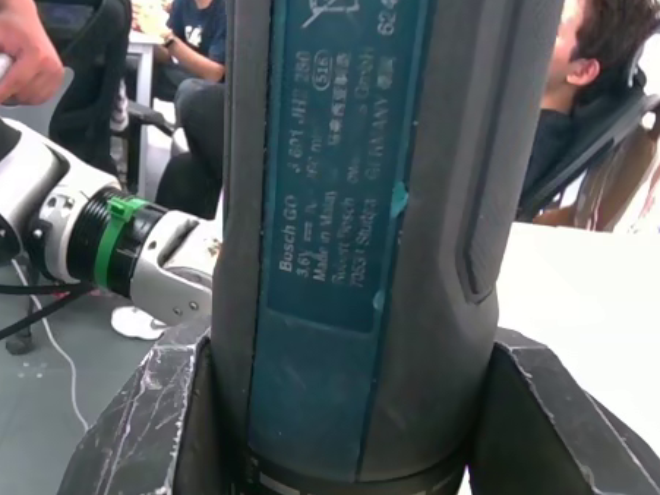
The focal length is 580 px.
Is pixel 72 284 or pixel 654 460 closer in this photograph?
pixel 654 460

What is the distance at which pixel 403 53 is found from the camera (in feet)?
0.19

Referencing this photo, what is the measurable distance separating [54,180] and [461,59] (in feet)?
0.97

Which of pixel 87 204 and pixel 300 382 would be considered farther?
pixel 87 204

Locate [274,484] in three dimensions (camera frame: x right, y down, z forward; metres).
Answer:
(-0.007, 0.031, 0.074)

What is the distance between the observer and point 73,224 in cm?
29.4

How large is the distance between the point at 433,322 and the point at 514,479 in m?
0.02

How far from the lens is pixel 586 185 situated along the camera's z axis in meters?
1.15

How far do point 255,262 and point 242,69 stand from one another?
0.02 m

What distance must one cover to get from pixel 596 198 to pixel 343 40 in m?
1.21

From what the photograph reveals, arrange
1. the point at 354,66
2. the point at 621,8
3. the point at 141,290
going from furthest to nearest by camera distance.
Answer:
1. the point at 621,8
2. the point at 141,290
3. the point at 354,66

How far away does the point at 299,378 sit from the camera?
0.222 feet

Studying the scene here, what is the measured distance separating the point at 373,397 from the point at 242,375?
0.02m

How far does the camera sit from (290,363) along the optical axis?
67mm

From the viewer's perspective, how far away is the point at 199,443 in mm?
66

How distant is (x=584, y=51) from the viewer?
3.351 feet

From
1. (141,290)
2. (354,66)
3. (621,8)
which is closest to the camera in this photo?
(354,66)

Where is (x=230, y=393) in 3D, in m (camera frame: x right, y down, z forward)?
(-0.013, 0.019, 0.073)

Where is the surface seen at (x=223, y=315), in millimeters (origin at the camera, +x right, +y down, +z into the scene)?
(-13, 9, 71)

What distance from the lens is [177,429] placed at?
6.1cm

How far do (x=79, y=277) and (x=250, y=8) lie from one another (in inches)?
10.93

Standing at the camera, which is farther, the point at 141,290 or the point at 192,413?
the point at 141,290

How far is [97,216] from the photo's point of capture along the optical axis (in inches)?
11.65
